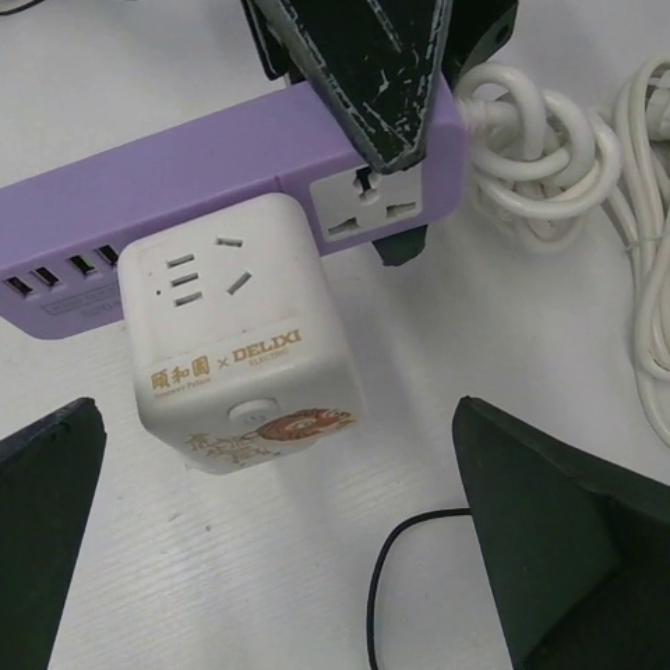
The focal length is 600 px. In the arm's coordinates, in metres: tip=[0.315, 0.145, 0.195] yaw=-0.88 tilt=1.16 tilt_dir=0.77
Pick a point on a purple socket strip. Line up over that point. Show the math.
Purple socket strip: at (152, 210)
Where the gripper would land: (274, 405)
Offset right in the picture ~ -0.034 m
Offset up in the picture ~ 0.055 m
Picture right, in the arm's axes = (cos(yaw), sin(yaw)) = (cos(-0.88), sin(-0.88)) = (0.637, -0.771)
Picture up, in the arm's axes = (-sin(yaw), cos(yaw)) = (0.771, 0.637)
Move = offset right * picture right + offset up * picture up = -0.034 * (0.637, -0.771) + 0.055 * (0.771, 0.637) = (0.021, 0.061) m
Target = tip + move = (0.315, 0.145) + (0.021, 0.061) = (0.336, 0.206) m
Distance to move = sqrt(0.021**2 + 0.061**2) = 0.065 m
Lined up before the move (within 0.02 m)? 0.065 >= 0.02, so no
